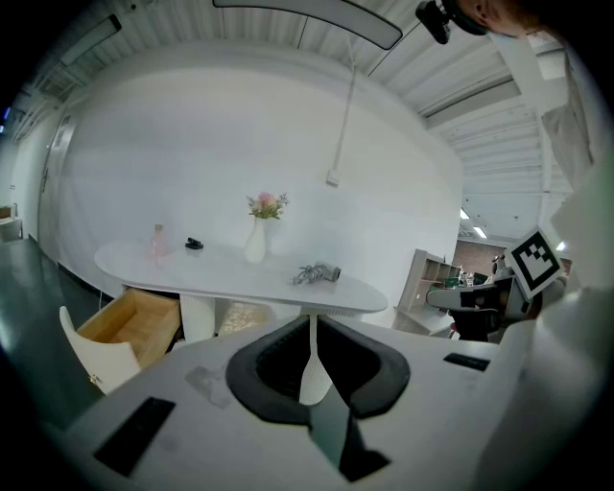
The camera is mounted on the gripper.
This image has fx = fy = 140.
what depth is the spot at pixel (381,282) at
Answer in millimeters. 1147 millimeters.
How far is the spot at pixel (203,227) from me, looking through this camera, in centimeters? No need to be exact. 75 centimeters.
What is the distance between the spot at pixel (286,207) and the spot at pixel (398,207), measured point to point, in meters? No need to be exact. 0.92 meters.
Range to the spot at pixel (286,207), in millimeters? 864 millimeters.
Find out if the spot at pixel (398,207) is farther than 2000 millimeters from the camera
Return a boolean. False
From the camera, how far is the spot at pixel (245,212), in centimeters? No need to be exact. 80 centimeters.
